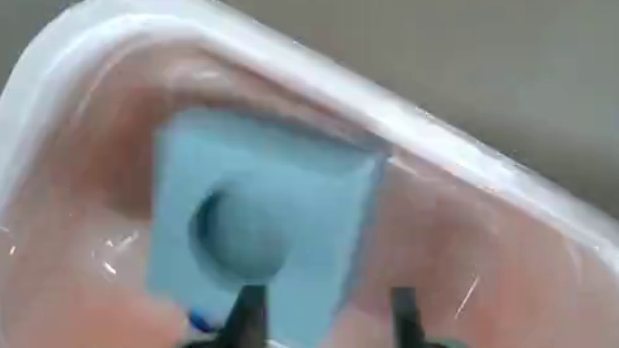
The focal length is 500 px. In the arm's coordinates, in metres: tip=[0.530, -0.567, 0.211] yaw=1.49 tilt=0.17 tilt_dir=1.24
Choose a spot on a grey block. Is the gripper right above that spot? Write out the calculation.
Grey block: pixel (259, 221)
Spot straight below the gripper: (310, 214)
Gap right in the picture ≈ -0.028 m
Gap up in the picture ≈ -0.007 m
Picture right, in the arm's axes = (cos(yaw), sin(yaw)) = (cos(1.49), sin(1.49)) = (0.081, 0.997)
Picture up, in the arm's axes = (-sin(yaw), cos(yaw)) = (-0.997, 0.081)
Move = gap right · picture right + gap up · picture up = -0.028 · (0.081, 0.997) + (-0.007) · (-0.997, 0.081) = (0.005, -0.028) m
Target = tip + move = (0.530, -0.567) + (0.005, -0.028) = (0.535, -0.595) m
Distance to move = √(0.005² + (-0.028)²) = 0.028 m
Lined up (within 0.02 m)? 0.028 ≥ 0.02, so no
